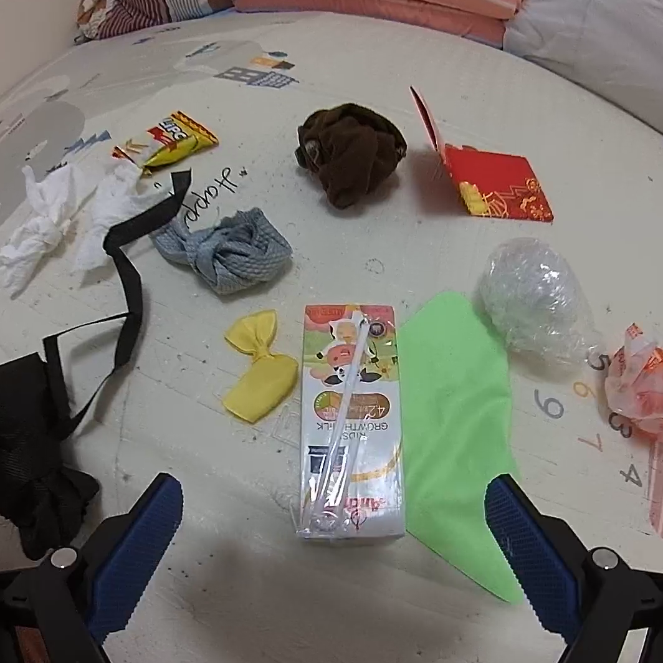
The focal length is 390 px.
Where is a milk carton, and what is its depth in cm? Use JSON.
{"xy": [351, 421], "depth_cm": 18.1}
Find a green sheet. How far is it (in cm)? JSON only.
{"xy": [459, 421], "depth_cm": 21.4}
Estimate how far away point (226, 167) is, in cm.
29.4
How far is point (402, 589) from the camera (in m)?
0.179
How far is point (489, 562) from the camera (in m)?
0.181
